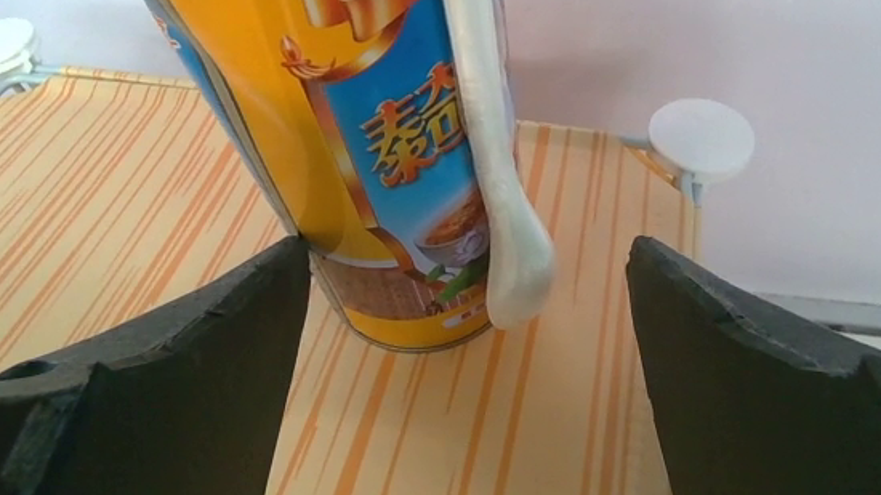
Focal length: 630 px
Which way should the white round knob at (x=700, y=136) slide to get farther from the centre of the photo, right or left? right
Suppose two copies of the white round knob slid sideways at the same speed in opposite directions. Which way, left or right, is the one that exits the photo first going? right
